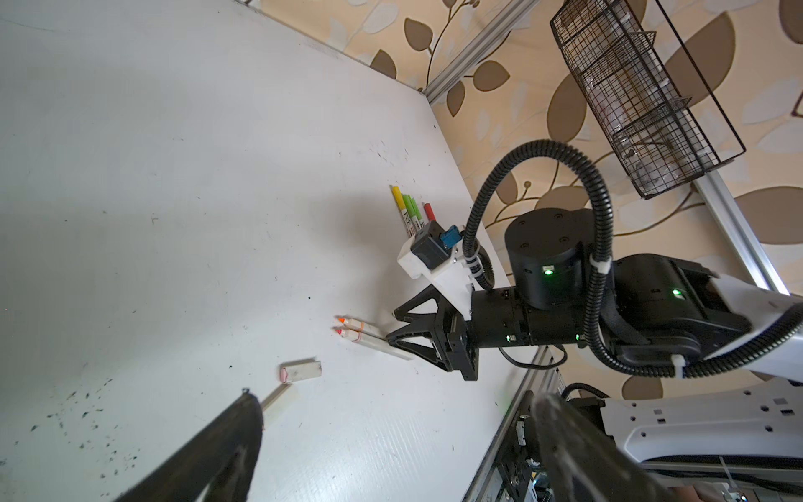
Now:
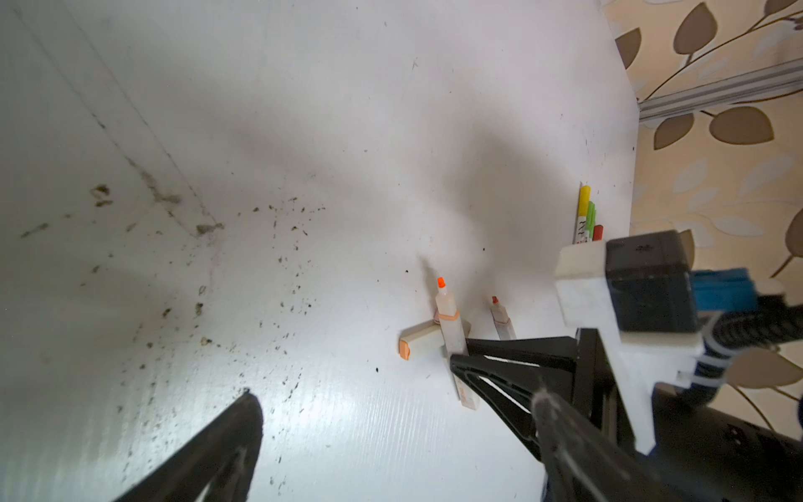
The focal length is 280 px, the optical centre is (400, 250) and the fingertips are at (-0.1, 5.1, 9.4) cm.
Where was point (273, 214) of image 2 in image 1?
[55, 419]
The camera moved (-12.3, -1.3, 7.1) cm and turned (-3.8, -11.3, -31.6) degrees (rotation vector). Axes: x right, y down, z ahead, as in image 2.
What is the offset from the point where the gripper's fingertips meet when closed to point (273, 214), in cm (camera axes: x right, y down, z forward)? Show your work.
Match in image 1: (55, 419)
Lens distortion: small
Without the rotation = (55, 419) rotated by (3.8, 11.3, 31.6) degrees = (147, 218)
Disparity in x = 147 − 273 = -126 px
Pixels from centre = 147 − 400 = -253 px
Depth = (focal length × move right − pixels from centre × move ahead) / disparity = (280 × (-12.3) − (-253) × 7.1) / (-126) = (-3444 − (-1796.3)) / (-126) = -1647.7 / (-126) = 13.1 cm
Right of the camera ≈ -5.9 cm
Down from the camera ≈ -1.5 cm
From the fingertips = (right, down, depth) − fingertips = (-5.9, -1.5, 13.1) − (-0.1, 5.1, 9.4) = (-5.8, -6.6, 3.7) cm
Between the fingers? no
